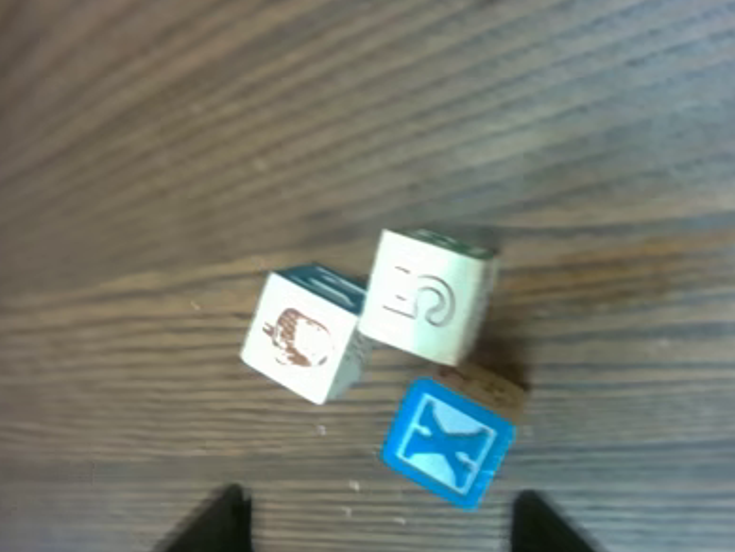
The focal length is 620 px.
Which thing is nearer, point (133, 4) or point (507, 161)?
point (507, 161)

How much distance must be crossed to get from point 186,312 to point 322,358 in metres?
0.077

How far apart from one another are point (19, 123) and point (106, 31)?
0.056m

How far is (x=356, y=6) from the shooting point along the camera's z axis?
0.195 meters

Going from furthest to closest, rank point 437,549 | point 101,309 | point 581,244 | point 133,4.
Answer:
point 101,309 > point 133,4 > point 437,549 > point 581,244

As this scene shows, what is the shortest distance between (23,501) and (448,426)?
0.715ft

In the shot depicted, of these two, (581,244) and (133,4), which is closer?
(581,244)

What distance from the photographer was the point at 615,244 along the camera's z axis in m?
0.174

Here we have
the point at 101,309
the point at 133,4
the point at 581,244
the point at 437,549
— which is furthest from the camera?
the point at 101,309

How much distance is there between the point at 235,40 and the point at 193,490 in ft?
0.554

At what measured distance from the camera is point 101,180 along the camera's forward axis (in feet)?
0.791

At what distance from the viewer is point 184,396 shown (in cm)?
23.8

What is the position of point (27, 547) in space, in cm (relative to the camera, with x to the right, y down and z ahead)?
(-15.5, 12.4, 28.2)

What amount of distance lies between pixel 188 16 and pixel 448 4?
0.307 ft

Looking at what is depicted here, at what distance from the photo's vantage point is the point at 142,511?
0.253 metres

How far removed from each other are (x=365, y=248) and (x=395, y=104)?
47 millimetres

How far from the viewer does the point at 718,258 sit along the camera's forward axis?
0.164 m

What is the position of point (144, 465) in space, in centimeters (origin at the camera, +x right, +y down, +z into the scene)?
(-9.0, 7.7, 25.0)

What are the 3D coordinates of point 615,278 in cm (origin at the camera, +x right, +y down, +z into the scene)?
(7.2, 0.1, 17.5)

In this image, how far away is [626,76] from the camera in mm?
168

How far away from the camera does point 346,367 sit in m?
0.189

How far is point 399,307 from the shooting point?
0.553 ft

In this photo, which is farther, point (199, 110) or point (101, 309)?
point (101, 309)
